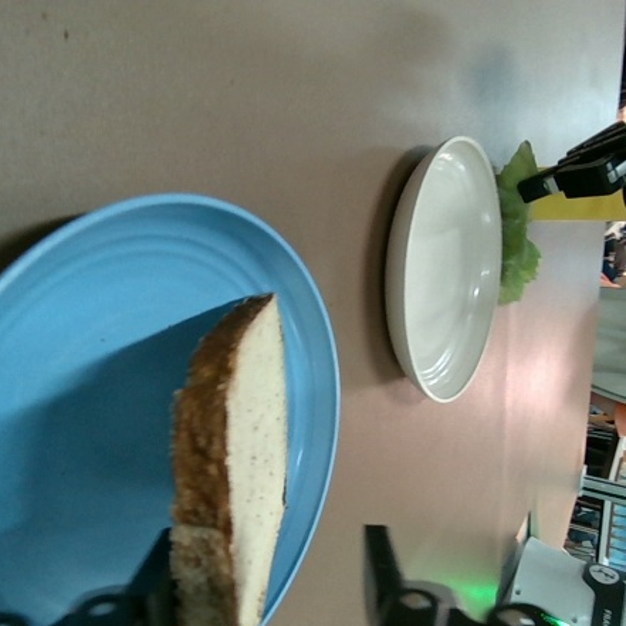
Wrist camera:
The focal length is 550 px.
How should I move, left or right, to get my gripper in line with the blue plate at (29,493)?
left
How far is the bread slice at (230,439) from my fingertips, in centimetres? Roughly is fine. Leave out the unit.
5
